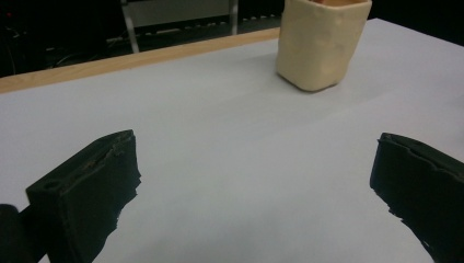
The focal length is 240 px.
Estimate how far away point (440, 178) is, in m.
0.064
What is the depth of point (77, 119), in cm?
27.4
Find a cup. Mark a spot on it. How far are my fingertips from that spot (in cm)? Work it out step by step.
Where the fingertips would meet: pixel (252, 147), depth ≈ 11.4 cm
Cup: pixel (323, 25), depth ≈ 26.4 cm
Ahead = object depth - fingertip depth = 26.4 - 11.4 = 15.0 cm
Right of the fingertips ≈ 9.3 cm
Down from the fingertips ≈ -12.6 cm
Straight-line distance = √(ahead² + right² + down²) = √(15.0² + 9.3² + (-12.6)²) = 21.7 cm
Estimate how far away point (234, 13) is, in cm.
171.9
